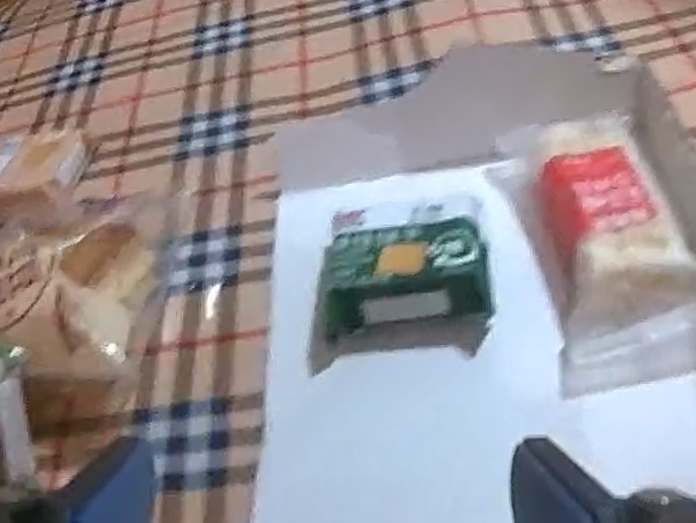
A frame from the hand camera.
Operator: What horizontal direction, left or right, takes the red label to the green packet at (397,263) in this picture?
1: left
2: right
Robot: 1
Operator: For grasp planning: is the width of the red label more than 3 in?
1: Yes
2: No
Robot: 2
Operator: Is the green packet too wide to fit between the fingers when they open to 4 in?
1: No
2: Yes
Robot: 1
